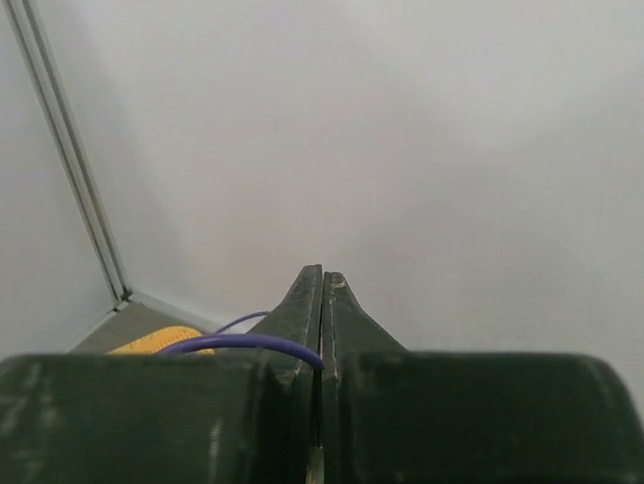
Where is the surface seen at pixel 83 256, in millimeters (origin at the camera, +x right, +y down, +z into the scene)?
(-428, 26, 820)

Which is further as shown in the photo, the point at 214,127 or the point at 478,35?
the point at 214,127

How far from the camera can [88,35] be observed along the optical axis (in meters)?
0.611

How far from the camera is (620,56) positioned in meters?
0.360

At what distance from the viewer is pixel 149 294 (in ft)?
2.920

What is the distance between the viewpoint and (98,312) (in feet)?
2.895

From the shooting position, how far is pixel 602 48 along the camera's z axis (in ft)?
1.190

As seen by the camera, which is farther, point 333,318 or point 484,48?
point 484,48

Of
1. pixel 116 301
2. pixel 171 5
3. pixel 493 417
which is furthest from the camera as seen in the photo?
pixel 116 301

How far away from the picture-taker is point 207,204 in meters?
0.676

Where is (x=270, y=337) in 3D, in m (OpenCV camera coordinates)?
(-0.010, 0.018, 0.088)

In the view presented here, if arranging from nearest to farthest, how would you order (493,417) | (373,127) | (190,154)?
(493,417), (373,127), (190,154)

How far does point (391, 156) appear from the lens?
0.499m

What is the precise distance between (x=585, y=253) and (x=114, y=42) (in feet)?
2.054

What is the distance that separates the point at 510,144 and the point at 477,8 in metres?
0.128

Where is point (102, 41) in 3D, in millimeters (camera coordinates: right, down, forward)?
(-295, -270, 604)

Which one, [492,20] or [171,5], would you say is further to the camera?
[171,5]

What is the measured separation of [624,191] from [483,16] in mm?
205

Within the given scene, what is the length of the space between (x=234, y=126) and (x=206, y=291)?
0.331 m

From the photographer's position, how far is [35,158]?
69.9 cm

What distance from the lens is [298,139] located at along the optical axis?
54.3cm

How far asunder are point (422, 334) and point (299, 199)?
0.803ft

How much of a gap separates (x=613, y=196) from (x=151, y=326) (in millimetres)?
727
